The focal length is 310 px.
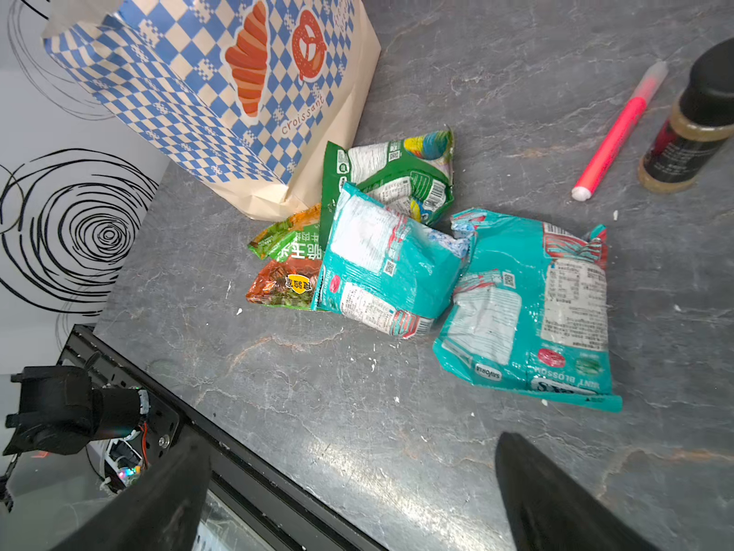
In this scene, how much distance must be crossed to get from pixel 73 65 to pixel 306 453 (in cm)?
39.6

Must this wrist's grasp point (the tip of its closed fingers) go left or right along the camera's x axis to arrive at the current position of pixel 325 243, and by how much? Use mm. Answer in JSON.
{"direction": "left", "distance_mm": 41}

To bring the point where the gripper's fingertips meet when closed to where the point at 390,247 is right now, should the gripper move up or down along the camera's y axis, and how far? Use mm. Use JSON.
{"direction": "up", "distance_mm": 72}

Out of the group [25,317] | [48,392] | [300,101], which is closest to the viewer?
[300,101]

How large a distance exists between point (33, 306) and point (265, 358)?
0.53 metres

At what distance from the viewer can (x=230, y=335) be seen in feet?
1.39

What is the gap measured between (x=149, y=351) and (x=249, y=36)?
47.0 centimetres

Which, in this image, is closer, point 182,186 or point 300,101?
point 300,101

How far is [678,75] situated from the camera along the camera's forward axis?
0.959 ft

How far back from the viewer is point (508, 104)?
1.155 feet

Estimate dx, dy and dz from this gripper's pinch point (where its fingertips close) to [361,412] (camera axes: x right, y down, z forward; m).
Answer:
(-0.001, 0.082, 0.224)

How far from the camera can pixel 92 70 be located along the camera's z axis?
23.8cm

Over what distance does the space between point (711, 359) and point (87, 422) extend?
0.61 m

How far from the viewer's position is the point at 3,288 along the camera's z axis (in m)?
0.51

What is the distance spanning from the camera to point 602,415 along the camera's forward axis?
24.4 centimetres

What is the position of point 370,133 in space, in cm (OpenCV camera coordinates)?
(0.3, -18.4, 42.6)

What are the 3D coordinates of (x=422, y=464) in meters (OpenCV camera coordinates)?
(0.049, 0.161, 0.283)

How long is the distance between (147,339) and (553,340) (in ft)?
1.88

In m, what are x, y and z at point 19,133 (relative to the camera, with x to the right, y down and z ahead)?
(-0.599, -0.229, 0.497)

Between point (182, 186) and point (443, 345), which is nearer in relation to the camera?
point (443, 345)

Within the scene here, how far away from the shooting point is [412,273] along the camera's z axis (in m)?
0.26

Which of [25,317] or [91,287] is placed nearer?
[25,317]

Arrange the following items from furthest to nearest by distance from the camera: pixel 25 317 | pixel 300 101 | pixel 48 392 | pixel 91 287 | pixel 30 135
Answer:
pixel 91 287 → pixel 25 317 → pixel 30 135 → pixel 48 392 → pixel 300 101

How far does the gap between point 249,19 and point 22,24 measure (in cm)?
58.9

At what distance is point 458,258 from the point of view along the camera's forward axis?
0.27 meters

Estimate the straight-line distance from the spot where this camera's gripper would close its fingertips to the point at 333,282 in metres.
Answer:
0.21

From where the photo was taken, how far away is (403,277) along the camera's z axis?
0.27 meters
